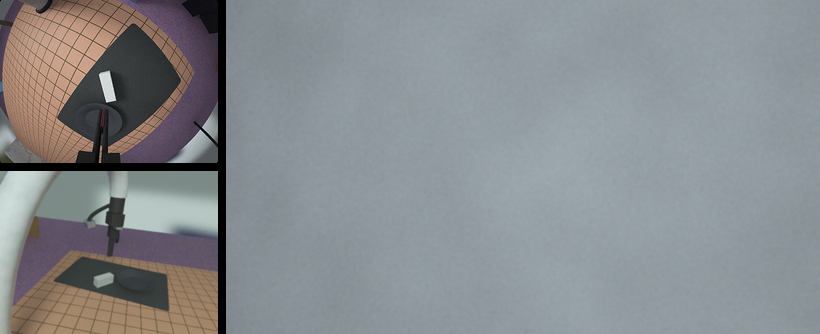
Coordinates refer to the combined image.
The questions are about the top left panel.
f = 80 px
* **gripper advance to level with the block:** 9.6cm
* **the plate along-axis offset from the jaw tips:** 12.4cm
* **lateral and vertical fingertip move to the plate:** left: 6.1cm and down: 12.8cm
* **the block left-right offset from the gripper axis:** right: 0.5cm
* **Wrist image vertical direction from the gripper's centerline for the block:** up
